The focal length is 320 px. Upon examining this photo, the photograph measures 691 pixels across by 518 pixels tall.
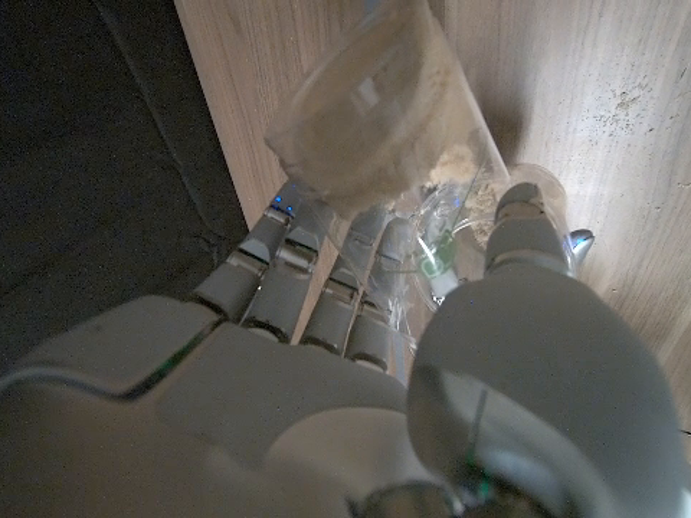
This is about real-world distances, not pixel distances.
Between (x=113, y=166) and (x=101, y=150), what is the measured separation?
0.018 meters

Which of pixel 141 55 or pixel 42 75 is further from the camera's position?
pixel 141 55

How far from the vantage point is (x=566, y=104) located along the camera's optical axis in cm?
30.4

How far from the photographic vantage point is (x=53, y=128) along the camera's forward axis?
0.336 metres

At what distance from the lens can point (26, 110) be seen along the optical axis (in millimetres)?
318

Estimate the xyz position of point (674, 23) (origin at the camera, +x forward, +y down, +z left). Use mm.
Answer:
(249, -171, -259)

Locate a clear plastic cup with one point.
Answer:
(372, 110)

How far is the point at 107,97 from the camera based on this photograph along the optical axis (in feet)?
1.232

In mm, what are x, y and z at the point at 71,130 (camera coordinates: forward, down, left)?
(348, -124, 286)

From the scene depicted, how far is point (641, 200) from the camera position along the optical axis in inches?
12.45

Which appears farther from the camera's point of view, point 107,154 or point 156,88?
point 156,88

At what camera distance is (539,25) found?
0.934 feet

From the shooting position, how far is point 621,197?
0.322 metres

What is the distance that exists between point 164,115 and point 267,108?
131mm

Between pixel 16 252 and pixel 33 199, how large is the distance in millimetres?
50

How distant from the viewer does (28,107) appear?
31.9 centimetres

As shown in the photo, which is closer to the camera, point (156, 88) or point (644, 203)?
point (644, 203)

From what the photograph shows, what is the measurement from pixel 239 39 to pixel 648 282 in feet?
1.824
